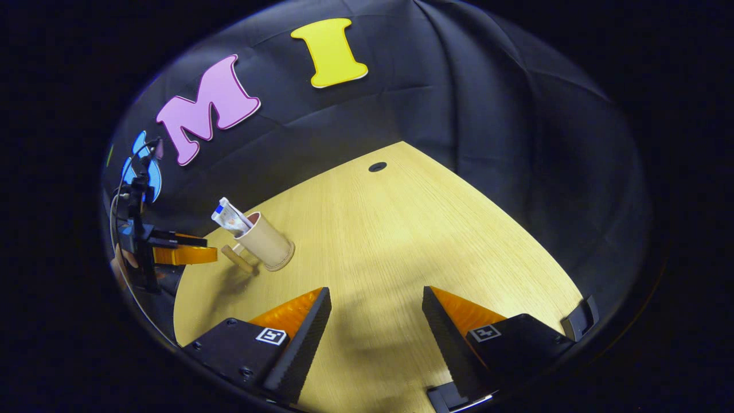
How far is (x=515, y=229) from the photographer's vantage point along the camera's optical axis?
21.2 cm

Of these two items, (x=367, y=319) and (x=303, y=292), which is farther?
(x=303, y=292)

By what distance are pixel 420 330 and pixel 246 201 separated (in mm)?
699

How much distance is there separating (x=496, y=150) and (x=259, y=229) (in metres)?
0.67

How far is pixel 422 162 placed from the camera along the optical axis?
0.45 metres

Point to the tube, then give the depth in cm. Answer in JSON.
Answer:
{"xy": [228, 215], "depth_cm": 25.7}

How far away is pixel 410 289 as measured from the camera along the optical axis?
8.39 inches

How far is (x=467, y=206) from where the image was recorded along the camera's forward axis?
28.6 cm

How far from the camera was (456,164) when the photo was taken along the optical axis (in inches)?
23.85

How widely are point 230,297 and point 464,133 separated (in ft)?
2.71

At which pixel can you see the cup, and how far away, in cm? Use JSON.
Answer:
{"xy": [265, 245], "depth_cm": 30.1}

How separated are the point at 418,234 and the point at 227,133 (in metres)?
0.59

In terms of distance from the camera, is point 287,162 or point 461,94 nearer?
point 461,94

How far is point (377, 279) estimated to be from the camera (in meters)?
0.24

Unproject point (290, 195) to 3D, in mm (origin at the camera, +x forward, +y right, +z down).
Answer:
(560, -254, -58)

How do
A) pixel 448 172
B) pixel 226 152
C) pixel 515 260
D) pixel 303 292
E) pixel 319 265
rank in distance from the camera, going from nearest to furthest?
pixel 515 260 → pixel 303 292 → pixel 319 265 → pixel 448 172 → pixel 226 152

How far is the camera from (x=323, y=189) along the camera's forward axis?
508mm

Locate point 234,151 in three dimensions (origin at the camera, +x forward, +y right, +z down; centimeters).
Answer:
(43.4, -41.7, -21.4)

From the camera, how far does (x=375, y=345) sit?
164 mm
